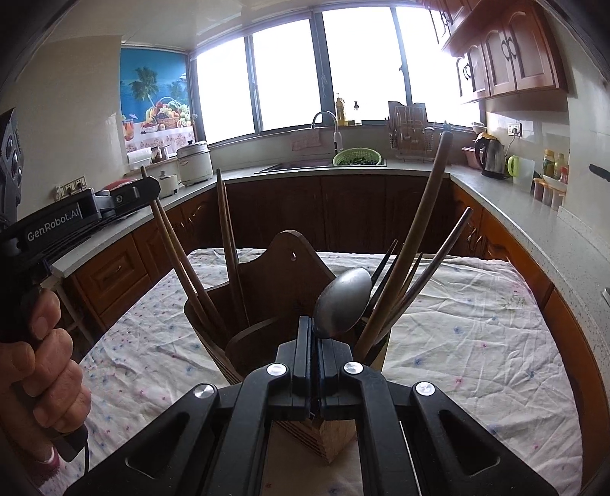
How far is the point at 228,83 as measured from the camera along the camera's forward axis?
66.52 inches

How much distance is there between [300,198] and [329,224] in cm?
22.3

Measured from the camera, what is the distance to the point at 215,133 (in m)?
2.003

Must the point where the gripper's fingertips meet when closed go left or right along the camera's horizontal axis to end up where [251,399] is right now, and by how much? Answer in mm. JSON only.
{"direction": "left", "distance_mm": 19}

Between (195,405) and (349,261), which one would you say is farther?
(349,261)

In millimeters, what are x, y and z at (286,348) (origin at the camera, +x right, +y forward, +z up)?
(-10, 97, -38)

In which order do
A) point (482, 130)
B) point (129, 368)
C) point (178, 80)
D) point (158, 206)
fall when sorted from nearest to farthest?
point (158, 206) < point (129, 368) < point (482, 130) < point (178, 80)

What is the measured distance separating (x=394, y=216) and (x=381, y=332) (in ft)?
3.963

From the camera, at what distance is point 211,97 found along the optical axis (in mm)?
1799

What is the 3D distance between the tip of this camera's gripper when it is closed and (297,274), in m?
0.040

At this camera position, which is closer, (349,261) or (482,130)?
(349,261)

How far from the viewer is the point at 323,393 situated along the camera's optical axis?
0.072 meters

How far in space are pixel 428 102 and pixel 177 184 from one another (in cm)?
196.7

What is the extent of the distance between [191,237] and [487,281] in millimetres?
1407

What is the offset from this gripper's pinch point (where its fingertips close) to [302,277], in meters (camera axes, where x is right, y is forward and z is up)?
(-0.006, 0.025, 0.026)

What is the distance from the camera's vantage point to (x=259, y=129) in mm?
1875

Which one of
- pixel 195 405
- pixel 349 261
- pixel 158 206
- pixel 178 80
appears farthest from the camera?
pixel 178 80

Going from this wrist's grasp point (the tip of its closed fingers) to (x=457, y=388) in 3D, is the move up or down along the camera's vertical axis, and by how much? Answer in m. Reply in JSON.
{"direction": "down", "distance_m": 0.106}

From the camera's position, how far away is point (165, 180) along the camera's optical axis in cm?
122.5

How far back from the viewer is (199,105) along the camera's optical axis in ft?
5.987

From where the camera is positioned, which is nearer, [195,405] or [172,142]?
[195,405]

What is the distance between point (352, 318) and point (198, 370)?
0.859ft

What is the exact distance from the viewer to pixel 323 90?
156.0 centimetres

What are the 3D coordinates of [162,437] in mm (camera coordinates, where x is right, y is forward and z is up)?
(-43, 43, -50)

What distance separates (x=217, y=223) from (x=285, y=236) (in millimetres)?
1491

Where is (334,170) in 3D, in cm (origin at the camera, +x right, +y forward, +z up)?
(12.9, 118.6, 48.9)

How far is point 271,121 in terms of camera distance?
1.834m
